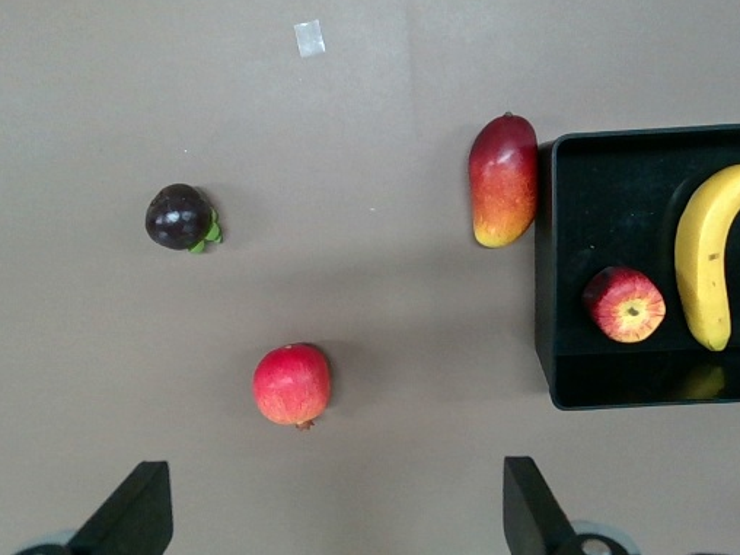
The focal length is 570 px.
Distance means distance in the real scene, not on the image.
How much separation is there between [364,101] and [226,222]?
18.3 centimetres

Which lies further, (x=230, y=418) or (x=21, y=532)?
(x=21, y=532)

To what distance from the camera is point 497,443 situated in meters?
0.621

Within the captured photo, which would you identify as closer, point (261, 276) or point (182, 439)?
point (261, 276)

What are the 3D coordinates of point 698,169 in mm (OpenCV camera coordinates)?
(320, -105, 540)

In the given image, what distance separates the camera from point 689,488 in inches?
24.69

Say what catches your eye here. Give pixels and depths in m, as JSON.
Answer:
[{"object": "mango", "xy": [501, 178], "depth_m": 0.489}, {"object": "pomegranate", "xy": [294, 386], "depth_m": 0.542}, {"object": "box", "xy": [544, 286], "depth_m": 0.520}]

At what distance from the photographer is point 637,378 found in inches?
21.08

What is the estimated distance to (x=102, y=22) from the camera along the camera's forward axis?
524 mm

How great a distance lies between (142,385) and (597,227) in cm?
50.7

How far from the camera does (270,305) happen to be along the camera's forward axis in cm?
58.9

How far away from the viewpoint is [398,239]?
0.566 metres

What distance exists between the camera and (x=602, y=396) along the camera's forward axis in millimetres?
507

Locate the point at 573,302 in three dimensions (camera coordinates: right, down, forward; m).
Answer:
(0.209, 0.025, 0.579)

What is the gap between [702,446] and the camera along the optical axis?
0.615 m

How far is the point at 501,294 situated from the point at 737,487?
1.149 ft

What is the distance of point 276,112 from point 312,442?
0.352 m

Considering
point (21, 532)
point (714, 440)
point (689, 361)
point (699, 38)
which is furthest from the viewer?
point (21, 532)
